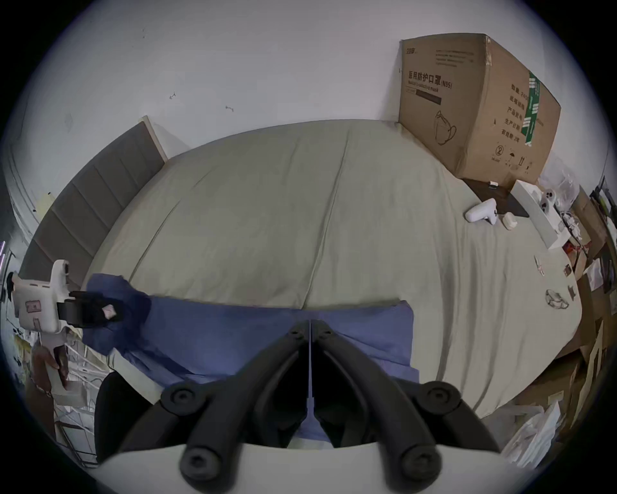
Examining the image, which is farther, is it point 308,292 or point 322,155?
point 322,155

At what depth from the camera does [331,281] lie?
282 millimetres

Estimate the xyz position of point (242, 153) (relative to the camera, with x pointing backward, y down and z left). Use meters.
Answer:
(-0.653, -0.385, 0.269)

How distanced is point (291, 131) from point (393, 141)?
46.0cm

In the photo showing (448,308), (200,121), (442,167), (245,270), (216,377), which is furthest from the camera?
(200,121)

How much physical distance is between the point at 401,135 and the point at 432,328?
2.568 ft

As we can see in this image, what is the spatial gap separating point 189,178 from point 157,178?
0.40 m

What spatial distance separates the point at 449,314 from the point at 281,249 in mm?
310

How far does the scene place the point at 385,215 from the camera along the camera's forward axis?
0.35m

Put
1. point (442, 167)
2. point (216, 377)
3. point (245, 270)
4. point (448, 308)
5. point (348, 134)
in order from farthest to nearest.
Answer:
point (348, 134), point (442, 167), point (245, 270), point (448, 308), point (216, 377)

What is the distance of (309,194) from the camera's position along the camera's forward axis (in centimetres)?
41.9

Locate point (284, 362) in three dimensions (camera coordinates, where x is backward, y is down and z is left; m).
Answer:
(-0.068, 0.049, 0.010)

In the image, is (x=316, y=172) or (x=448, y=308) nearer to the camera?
(x=448, y=308)

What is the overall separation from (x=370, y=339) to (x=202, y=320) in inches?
10.19

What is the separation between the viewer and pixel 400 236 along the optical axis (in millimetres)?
320

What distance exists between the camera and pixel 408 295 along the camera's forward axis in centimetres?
25.2

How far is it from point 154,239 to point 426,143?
40.77 inches

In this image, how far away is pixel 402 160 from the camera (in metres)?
0.49

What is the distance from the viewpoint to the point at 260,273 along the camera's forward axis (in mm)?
306

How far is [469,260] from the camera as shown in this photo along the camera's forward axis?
0.874ft

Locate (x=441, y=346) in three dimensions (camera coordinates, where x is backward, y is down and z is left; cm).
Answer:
(-19.4, 14.6, -19.5)

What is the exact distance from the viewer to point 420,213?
35.0cm

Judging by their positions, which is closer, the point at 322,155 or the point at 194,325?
the point at 194,325
